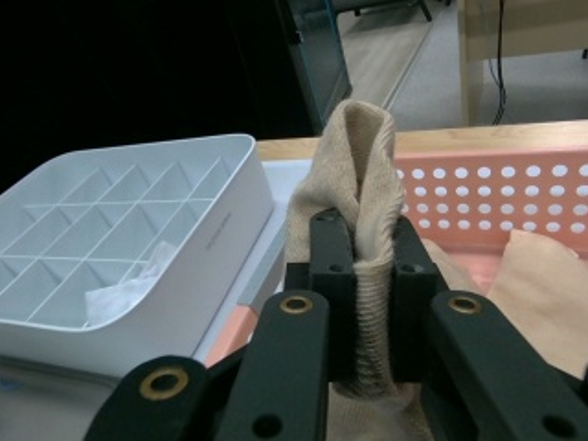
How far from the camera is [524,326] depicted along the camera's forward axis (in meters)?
0.234

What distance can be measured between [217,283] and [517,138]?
0.347 metres

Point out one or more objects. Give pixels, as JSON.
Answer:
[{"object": "beige sock", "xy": [350, 160]}]

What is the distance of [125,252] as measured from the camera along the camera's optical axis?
40.0cm

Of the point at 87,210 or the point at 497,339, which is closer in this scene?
the point at 497,339

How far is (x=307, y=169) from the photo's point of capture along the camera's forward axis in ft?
1.557

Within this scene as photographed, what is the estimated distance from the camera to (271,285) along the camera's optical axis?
237 millimetres

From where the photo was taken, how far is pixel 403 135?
0.495m

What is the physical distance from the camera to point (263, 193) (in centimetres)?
40.7

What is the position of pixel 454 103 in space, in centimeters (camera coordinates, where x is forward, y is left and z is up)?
(181.2, -75.4, 54.7)

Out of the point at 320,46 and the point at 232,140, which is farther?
the point at 320,46

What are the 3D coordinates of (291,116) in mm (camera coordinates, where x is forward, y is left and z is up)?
(1603, 8, 416)

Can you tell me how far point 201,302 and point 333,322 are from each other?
25.1cm

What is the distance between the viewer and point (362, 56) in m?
2.671

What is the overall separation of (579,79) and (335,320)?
209.7 cm

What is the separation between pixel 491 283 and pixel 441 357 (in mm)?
232

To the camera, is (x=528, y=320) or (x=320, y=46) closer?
(x=528, y=320)

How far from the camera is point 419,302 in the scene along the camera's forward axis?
77 millimetres
